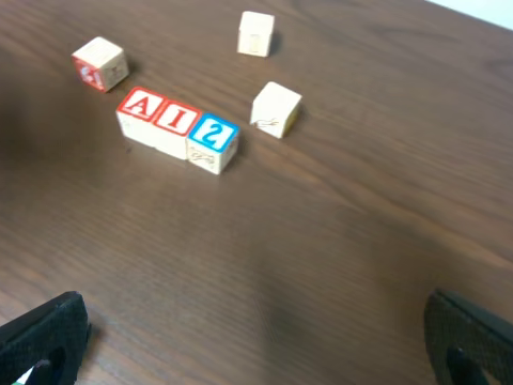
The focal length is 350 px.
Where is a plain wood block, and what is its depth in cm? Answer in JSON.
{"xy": [99, 60], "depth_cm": 28.6}
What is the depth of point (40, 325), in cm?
7.6
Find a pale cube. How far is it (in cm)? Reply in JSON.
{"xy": [214, 137], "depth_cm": 25.9}
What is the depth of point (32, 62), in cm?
31.8
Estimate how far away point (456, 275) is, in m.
0.256
